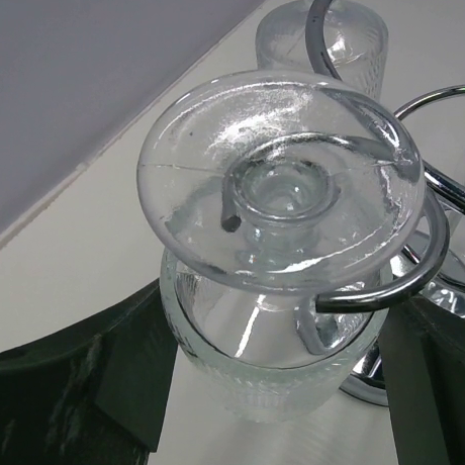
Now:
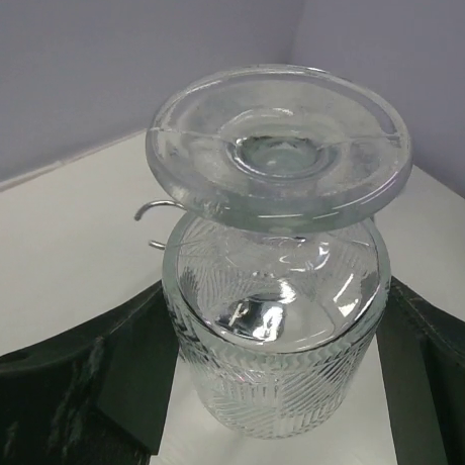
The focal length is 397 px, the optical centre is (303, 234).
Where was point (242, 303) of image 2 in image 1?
moved
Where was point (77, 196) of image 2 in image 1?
[114, 205]
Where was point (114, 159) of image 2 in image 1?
[143, 139]
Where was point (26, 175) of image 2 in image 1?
[43, 199]
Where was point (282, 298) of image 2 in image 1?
moved
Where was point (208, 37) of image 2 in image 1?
out of view
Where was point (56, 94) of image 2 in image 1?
[26, 70]
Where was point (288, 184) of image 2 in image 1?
moved
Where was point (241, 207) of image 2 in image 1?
moved
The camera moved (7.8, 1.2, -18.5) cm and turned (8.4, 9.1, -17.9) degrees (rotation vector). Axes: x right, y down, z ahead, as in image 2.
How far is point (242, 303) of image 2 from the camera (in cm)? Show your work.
Match in image 1: it moved, so can't triangulate
Depth by eye ≈ 10.4 cm
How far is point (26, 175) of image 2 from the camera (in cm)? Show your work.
Match in image 1: (43, 199)
Lens distortion: small
Corrected for the turn = (43, 199) rotated by (-8.4, -9.1, 17.9) degrees = (-33, 159)
Disparity in x = -33 - 26 = -59 px
Pixels from centre = -33 - 303 = -336 px
Depth = (focal length · move right - pixels from centre · move ahead) / disparity = (397 · 7.8 - (-336) · (-18.5)) / (-59) = (3096.6 - 6216) / (-59) = -3119.4 / (-59) = 52.9 cm
